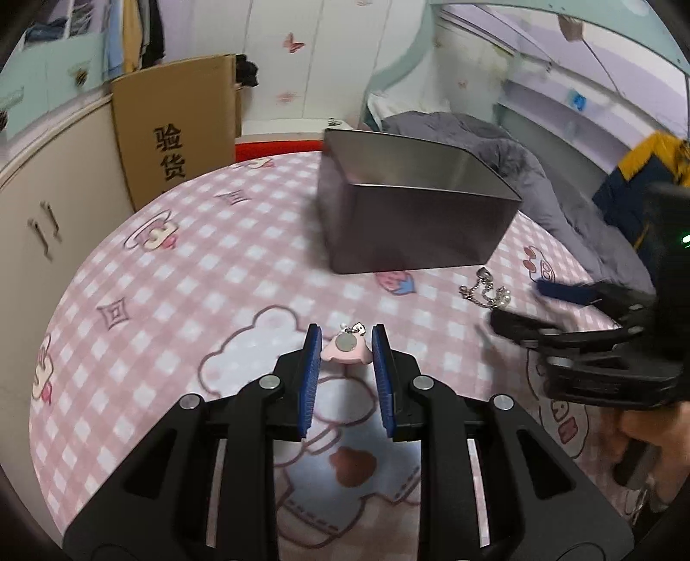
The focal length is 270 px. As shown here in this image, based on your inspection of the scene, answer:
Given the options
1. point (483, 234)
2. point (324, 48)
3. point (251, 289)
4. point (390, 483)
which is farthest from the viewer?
point (324, 48)

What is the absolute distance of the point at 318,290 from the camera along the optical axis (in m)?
0.165

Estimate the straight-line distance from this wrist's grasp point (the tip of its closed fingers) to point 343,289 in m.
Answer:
0.043

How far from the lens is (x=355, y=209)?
14.2cm

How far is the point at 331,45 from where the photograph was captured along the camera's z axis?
1146mm

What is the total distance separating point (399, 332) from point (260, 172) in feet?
0.691

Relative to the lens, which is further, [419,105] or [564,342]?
[419,105]

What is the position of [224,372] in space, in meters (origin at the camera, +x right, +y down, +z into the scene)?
(-0.062, 0.054, 0.117)

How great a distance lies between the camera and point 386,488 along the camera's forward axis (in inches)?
3.50

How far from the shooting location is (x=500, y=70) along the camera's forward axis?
1.413m

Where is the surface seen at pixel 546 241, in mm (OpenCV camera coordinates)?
(256, -32, 272)

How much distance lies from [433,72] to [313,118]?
0.897m

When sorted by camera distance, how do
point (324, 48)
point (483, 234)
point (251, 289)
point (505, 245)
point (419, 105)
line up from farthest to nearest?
point (419, 105) → point (324, 48) → point (505, 245) → point (483, 234) → point (251, 289)

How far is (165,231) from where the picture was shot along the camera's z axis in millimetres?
177

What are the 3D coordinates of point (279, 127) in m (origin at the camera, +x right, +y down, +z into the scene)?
(-0.365, -0.746, 1.271)

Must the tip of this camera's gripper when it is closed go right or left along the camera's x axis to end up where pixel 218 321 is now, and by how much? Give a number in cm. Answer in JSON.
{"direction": "left", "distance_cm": 7.3}

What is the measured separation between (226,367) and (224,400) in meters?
0.052

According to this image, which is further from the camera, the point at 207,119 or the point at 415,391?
the point at 207,119

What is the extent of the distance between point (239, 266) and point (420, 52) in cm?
183.3

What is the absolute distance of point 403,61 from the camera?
129.4 centimetres

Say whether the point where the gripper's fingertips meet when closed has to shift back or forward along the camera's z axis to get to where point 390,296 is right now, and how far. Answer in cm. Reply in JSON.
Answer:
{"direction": "forward", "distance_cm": 4.0}

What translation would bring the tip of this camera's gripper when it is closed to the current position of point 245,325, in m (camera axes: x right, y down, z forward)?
(-0.057, -0.002, 0.009)

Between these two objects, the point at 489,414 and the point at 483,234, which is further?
the point at 483,234

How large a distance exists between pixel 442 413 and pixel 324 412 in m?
0.069

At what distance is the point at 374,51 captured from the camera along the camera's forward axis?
1.225 metres

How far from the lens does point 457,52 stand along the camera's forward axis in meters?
1.285

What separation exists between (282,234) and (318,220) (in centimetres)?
3.3
